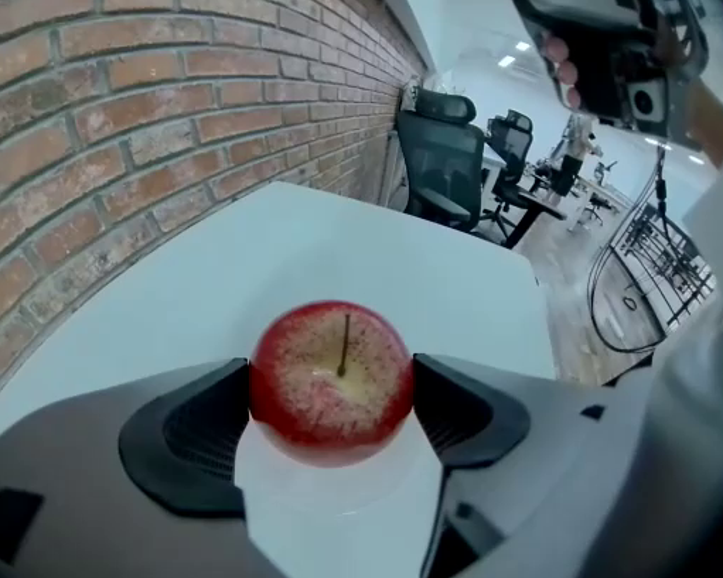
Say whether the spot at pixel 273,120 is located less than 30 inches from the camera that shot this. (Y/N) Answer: Y
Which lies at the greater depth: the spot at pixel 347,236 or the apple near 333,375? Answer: spot at pixel 347,236
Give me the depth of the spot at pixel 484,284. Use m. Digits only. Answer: 0.299
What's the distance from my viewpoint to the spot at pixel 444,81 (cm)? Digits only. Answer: 187.6
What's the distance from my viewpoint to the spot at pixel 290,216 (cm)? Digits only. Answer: 35.7
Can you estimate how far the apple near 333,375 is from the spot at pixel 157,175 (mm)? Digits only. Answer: 378
